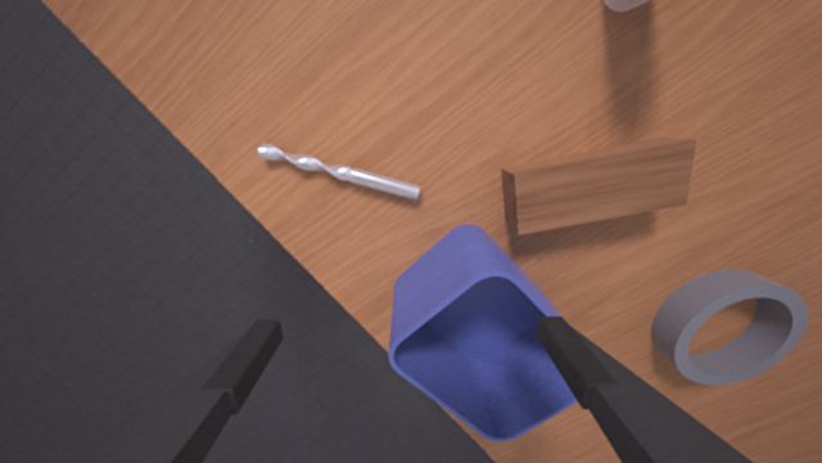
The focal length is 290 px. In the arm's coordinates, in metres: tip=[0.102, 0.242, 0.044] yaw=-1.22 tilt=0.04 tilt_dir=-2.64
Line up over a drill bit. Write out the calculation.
Drill bit: at (343, 172)
Spot straight below the gripper: (408, 237)
Offset right in the image ≈ -0.043 m
Offset up in the image ≈ 0.050 m
Image right, in the arm's axes = (cos(yaw), sin(yaw)) = (cos(-1.22), sin(-1.22)) = (0.344, -0.939)
Image up, in the arm's axes = (-sin(yaw), cos(yaw)) = (0.939, 0.344)
Move = offset right × image right + offset up × image up = -0.043 × (0.344, -0.939) + 0.050 × (0.939, 0.344) = (0.032, 0.058) m
New position = tip + move = (0.102, 0.242) + (0.032, 0.058) = (0.134, 0.300) m
Distance to move = √(0.032² + 0.058²) = 0.066 m
Lined up before the move (within 0.02 m)? 0.066 ≥ 0.02, so no
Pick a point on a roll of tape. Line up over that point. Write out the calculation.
Roll of tape: at (745, 349)
Spot straight below the gripper: (408, 237)
Offset right in the image ≈ 0.285 m
Offset up in the image ≈ -0.102 m
Image right, in the arm's axes = (cos(yaw), sin(yaw)) = (cos(-1.22), sin(-1.22)) = (0.344, -0.939)
Image up, in the arm's axes = (-sin(yaw), cos(yaw)) = (0.939, 0.344)
Move = offset right × image right + offset up × image up = 0.285 × (0.344, -0.939) + (-0.102) × (0.939, 0.344) = (0.002, -0.303) m
New position = tip + move = (0.102, 0.242) + (0.002, -0.303) = (0.104, -0.061) m
Distance to move = √(0.002² + (-0.303)²) = 0.303 m
Lined up before the move (within 0.02 m)? 0.303 ≥ 0.02, so no
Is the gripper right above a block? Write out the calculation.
Block: at (597, 184)
Spot straight below the gripper: (408, 237)
Offset right in the image ≈ 0.115 m
Offset up in the image ≈ 0.044 m
Image right, in the arm's axes = (cos(yaw), sin(yaw)) = (cos(-1.22), sin(-1.22)) = (0.344, -0.939)
Image up, in the arm's axes = (-sin(yaw), cos(yaw)) = (0.939, 0.344)
Move = offset right × image right + offset up × image up = 0.115 × (0.344, -0.939) + 0.044 × (0.939, 0.344) = (0.081, -0.093) m
New position = tip + move = (0.102, 0.242) + (0.081, -0.093) = (0.183, 0.149) m
Distance to move = √(0.081² + (-0.093)²) = 0.123 m
Lined up (within 0.02 m)? 0.123 ≥ 0.02, so no
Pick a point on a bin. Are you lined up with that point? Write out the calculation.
Bin: at (475, 336)
Spot straight below the gripper: (408, 237)
Offset right in the image ≈ 0.056 m
Offset up in the image ≈ -0.091 m
Image right, in the arm's axes = (cos(yaw), sin(yaw)) = (cos(-1.22), sin(-1.22)) = (0.344, -0.939)
Image up, in the arm's axes = (-sin(yaw), cos(yaw)) = (0.939, 0.344)
Move = offset right × image right + offset up × image up = 0.056 × (0.344, -0.939) + (-0.091) × (0.939, 0.344) = (-0.066, -0.084) m
New position = tip + move = (0.102, 0.242) + (-0.066, -0.084) = (0.036, 0.158) m
Distance to move = √((-0.066)² + (-0.084)²) = 0.107 m
Lined up (within 0.02 m)? 0.107 ≥ 0.02, so no
